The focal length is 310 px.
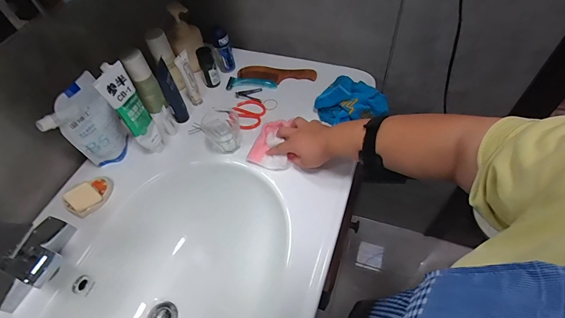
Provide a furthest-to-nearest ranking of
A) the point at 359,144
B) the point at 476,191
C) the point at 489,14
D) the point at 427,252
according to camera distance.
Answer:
the point at 427,252, the point at 489,14, the point at 359,144, the point at 476,191

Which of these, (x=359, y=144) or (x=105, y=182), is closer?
(x=359, y=144)

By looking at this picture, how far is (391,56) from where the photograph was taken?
0.746m

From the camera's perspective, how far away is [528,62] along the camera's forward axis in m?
0.662

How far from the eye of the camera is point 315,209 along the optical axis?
599 mm

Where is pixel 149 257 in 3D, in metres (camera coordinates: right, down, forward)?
(-0.278, 0.206, 0.654)

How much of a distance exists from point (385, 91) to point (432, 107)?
13.0 cm

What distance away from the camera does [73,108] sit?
20.25 inches

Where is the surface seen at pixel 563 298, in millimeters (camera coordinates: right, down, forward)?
(154, 77, 172)

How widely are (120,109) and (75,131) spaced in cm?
9.0

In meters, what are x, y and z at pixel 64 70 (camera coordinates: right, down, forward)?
(-0.419, -0.170, 0.603)

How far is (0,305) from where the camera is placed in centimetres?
46.2

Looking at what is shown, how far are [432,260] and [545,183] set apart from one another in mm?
1195

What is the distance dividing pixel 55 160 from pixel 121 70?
24.5 centimetres

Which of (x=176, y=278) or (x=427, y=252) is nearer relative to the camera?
(x=176, y=278)

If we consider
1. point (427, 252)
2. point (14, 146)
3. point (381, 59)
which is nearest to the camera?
point (14, 146)

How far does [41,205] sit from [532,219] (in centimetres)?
71.0

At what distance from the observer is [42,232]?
50.1 centimetres

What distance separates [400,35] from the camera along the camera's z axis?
69.1cm

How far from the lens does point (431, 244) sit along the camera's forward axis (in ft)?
4.281

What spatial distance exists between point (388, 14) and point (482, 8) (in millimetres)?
168

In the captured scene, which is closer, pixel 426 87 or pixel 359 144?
pixel 359 144

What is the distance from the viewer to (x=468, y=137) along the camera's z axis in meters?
0.356
